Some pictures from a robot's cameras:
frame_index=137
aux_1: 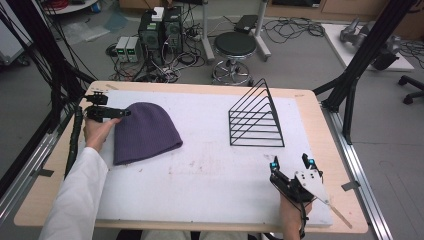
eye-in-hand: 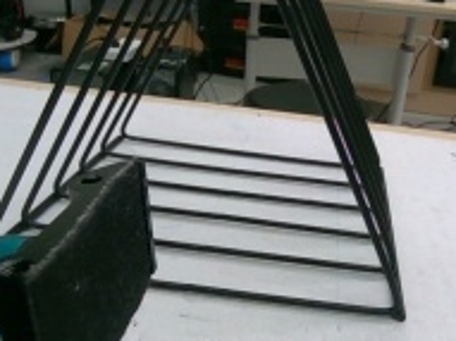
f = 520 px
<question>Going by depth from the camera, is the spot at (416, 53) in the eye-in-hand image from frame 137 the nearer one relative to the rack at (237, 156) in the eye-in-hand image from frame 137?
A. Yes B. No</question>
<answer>B</answer>
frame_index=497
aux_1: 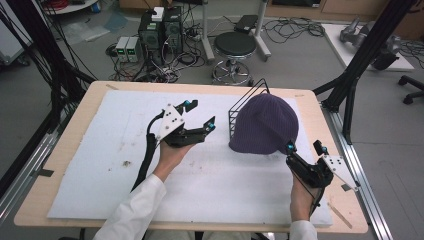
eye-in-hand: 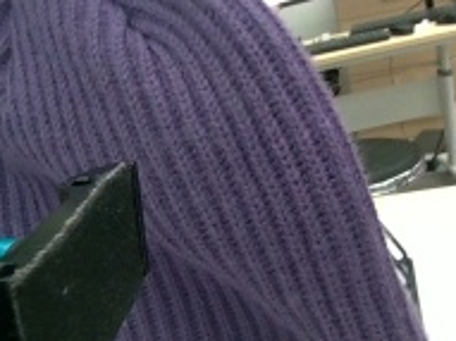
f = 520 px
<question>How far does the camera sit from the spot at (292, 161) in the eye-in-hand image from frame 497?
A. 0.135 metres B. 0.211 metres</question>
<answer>A</answer>
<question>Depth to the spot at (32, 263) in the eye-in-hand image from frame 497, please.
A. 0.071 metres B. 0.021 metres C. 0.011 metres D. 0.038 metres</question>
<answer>A</answer>
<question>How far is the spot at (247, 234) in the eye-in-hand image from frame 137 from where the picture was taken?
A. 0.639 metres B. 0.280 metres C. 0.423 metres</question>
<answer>B</answer>
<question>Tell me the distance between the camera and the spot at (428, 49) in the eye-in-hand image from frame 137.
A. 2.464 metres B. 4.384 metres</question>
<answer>A</answer>
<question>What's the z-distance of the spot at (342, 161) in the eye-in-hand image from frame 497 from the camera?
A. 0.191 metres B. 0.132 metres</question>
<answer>B</answer>
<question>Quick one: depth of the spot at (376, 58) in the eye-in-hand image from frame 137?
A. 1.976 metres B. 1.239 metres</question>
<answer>A</answer>
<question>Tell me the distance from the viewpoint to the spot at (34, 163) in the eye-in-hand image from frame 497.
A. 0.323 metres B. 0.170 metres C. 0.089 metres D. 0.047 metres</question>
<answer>B</answer>
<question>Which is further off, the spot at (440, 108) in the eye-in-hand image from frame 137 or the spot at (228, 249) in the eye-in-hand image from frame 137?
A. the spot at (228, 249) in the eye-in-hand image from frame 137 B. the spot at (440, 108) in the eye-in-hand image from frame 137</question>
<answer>B</answer>
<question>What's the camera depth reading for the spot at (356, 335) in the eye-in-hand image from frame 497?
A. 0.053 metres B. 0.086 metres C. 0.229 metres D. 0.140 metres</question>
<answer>D</answer>
